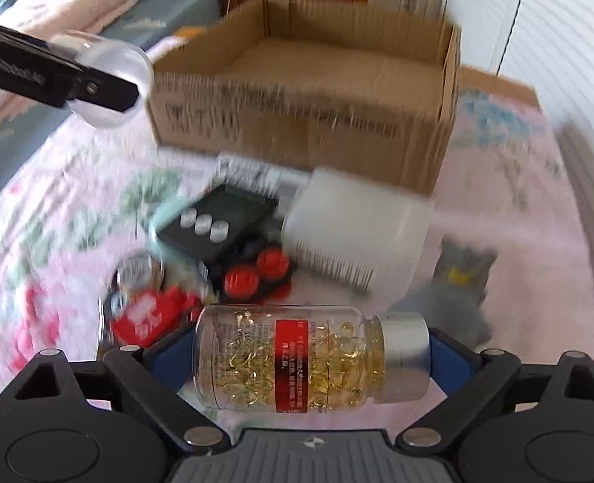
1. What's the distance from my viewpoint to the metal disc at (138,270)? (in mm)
Maybe 235 mm.
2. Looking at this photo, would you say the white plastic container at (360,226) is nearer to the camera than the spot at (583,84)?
Yes.
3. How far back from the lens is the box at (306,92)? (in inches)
9.2 in or so.
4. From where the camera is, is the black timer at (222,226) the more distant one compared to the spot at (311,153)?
No.
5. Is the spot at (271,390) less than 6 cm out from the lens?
No.
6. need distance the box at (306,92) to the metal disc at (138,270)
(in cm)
Somewhere around 16.4 cm.
